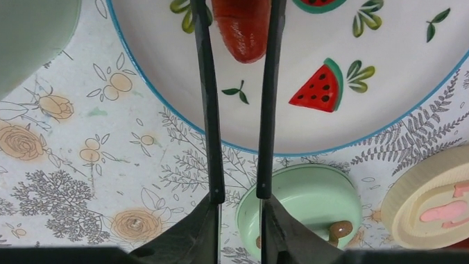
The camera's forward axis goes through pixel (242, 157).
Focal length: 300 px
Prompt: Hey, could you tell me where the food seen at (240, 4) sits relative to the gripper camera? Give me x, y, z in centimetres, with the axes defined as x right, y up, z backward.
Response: (-0.1, 6.5, -12.7)

